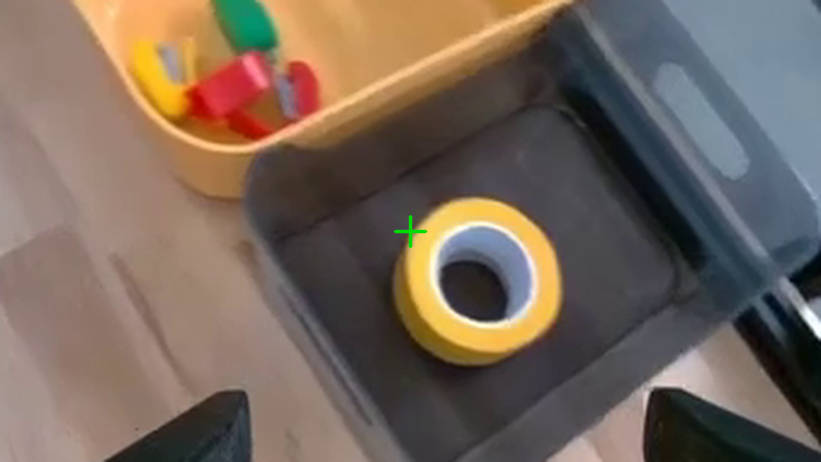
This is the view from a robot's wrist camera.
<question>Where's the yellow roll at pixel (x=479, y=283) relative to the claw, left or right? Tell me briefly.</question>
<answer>right</answer>
